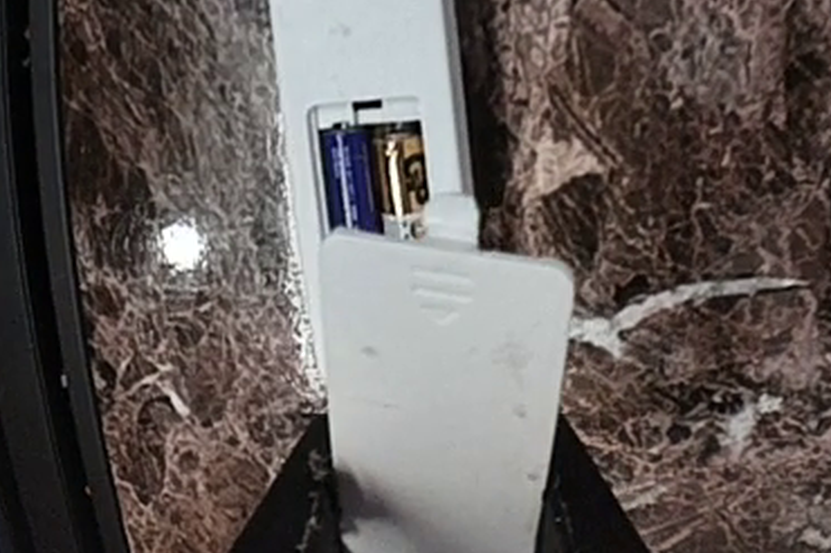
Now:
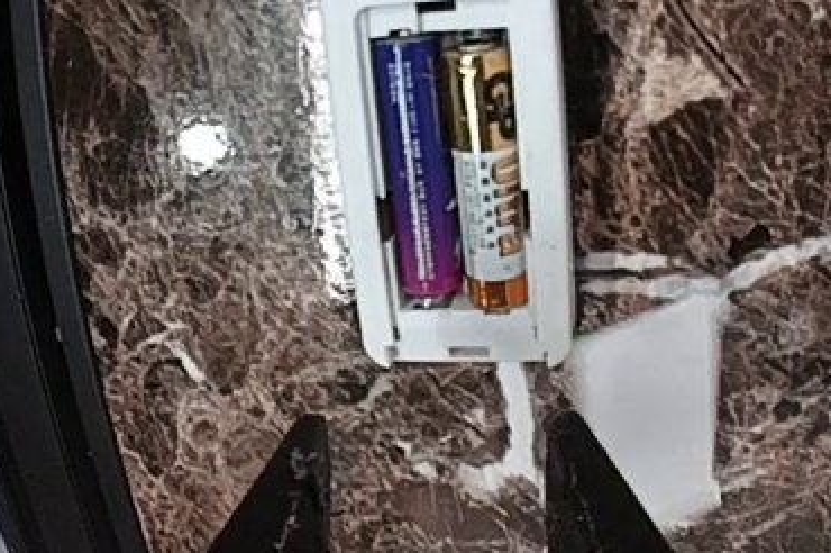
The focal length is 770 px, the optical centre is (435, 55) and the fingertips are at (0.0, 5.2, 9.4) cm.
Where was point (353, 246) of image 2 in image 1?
[309, 296]
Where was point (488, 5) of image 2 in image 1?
[406, 103]
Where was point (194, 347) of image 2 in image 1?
[181, 385]
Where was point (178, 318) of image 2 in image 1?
[168, 360]
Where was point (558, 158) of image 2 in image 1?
[461, 218]
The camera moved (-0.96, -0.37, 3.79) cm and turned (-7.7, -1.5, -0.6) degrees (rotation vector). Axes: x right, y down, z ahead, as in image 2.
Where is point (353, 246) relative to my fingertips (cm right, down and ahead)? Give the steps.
In image 1: (309, 296)
Lens distortion: too large to triangulate
Depth ≈ 12.0 cm
Right of the camera = (x - centre x) × depth / focal length = (353 - 435) × 12.0 / 770 = -1.3 cm
Down from the camera = (y - centre y) × depth / focal length = (246 - 55) × 12.0 / 770 = 3.0 cm
Offset = (right, down, depth) - fingertips = (-1.3, 3.0, 12.0) - (0.0, 5.2, 9.4) = (-1.3, -2.2, 2.6) cm
Between the fingers? no
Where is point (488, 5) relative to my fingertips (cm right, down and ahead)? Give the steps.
In image 1: (406, 103)
Lens distortion: small
With the camera's turn undone = (406, 103) rotated by (7.7, 1.5, 0.6) degrees = (426, -1)
Disparity in x = 426 - 488 = -62 px
Pixels from centre = 426 - 435 = -9 px
Depth = (focal length × move right - pixels from centre × move ahead) / disparity = (770 × (-0.96) - (-9) × 3.79) / (-62) = (-739.2 - (-34.11)) / (-62) = -705.09 / (-62) = 11.4 cm
Right of the camera = (x - centre x) × depth / focal length = (488 - 435) × 11.4 / 770 = 0.8 cm
Down from the camera = (y - centre y) × depth / focal length = (5 - 55) × 11.4 / 770 = -0.7 cm
Offset = (right, down, depth) - fingertips = (0.8, -0.7, 11.4) - (0.0, 5.2, 9.4) = (0.8, -5.9, 2.0) cm
Between the fingers? no
